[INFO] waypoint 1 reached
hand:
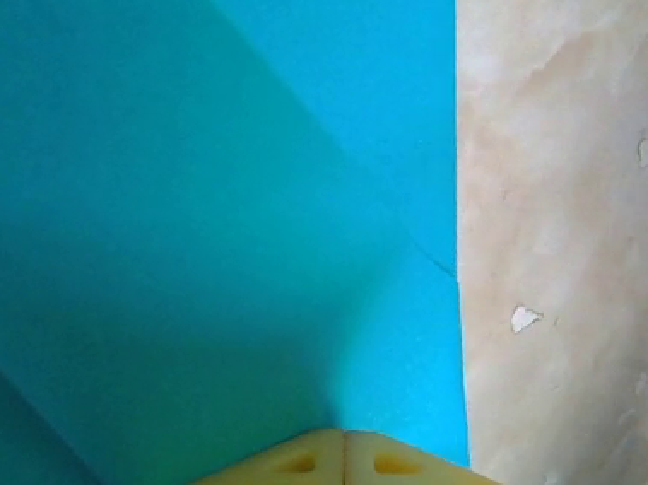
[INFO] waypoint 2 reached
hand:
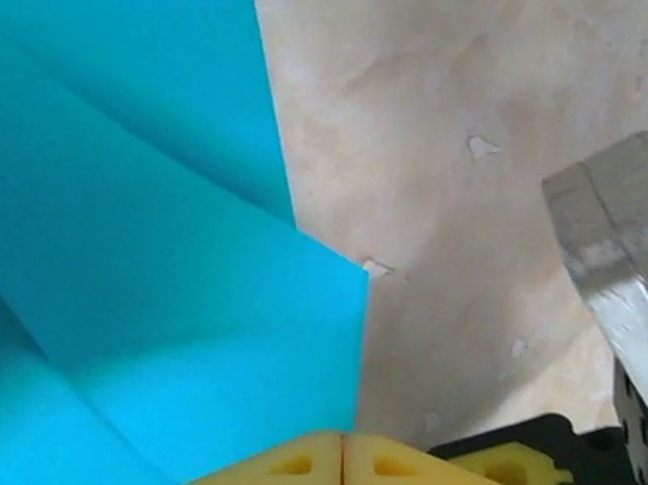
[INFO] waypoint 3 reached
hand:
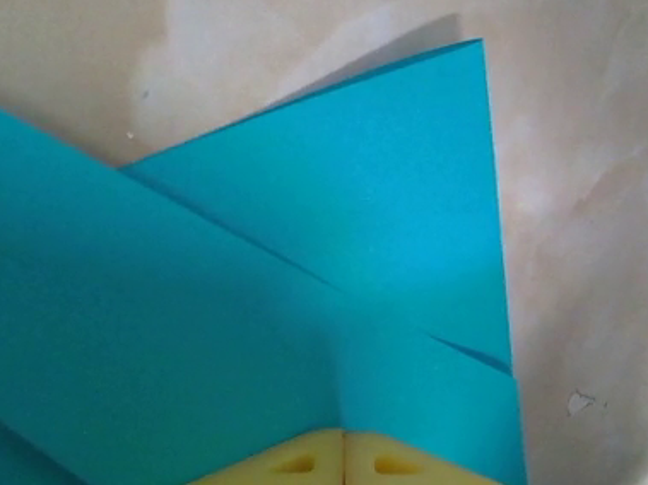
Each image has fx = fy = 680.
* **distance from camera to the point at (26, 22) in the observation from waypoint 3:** 2.3in
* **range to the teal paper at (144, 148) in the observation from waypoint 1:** 2.4in
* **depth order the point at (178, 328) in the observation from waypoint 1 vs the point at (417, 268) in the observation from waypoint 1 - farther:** The point at (417, 268) in the observation from waypoint 1
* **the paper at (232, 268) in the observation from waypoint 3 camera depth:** 2.9in
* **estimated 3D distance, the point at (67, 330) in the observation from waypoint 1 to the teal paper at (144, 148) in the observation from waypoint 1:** 0.7in
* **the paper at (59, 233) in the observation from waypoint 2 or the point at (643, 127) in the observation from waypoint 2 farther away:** The point at (643, 127) in the observation from waypoint 2
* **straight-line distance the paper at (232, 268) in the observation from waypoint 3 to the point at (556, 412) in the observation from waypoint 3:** 3.7in
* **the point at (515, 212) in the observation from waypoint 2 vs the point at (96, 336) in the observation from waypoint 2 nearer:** The point at (96, 336) in the observation from waypoint 2
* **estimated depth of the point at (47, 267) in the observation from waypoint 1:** 2.3in
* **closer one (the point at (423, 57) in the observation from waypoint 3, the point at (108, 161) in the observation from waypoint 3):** The point at (108, 161) in the observation from waypoint 3
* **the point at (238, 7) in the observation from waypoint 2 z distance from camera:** 4.8in
